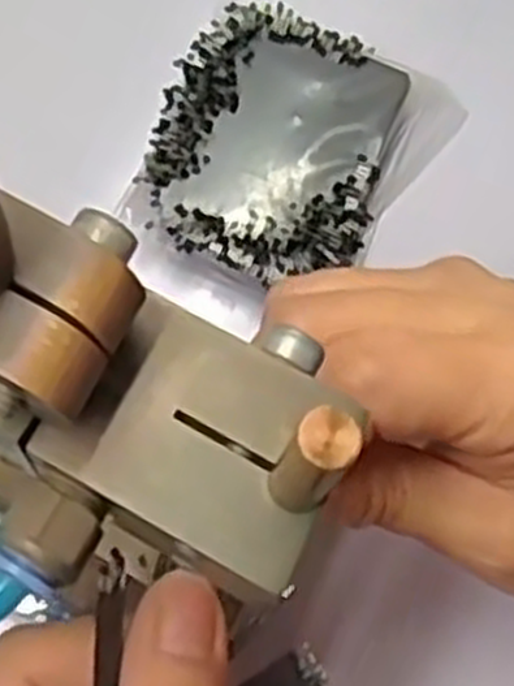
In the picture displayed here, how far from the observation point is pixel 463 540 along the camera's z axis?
0.778 feet

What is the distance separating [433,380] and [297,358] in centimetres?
6.1

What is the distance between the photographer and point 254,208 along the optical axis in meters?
0.312

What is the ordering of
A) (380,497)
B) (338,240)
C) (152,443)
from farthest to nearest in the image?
1. (338,240)
2. (380,497)
3. (152,443)

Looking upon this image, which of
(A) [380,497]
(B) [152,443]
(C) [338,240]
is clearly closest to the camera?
(B) [152,443]

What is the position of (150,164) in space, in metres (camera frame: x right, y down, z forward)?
(-0.033, -0.055, 0.315)

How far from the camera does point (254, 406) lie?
0.506ft

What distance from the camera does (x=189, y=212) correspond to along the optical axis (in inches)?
12.28

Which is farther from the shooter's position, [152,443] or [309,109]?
[309,109]

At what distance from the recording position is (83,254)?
137 millimetres

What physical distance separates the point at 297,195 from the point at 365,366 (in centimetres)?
11.8

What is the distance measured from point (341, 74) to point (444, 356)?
14.5 centimetres

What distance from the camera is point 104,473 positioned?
5.90 inches

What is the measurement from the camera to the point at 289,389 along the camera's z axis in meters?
0.155

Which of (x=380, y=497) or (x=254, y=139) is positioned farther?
(x=254, y=139)

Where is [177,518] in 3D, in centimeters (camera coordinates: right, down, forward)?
(-1.1, 2.4, 14.9)

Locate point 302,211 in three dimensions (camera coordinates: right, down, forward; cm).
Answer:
(1.4, -4.0, 31.2)

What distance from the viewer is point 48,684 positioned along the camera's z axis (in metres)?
0.217

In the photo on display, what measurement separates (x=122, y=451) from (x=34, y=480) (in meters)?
0.013

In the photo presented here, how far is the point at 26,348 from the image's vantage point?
133 mm
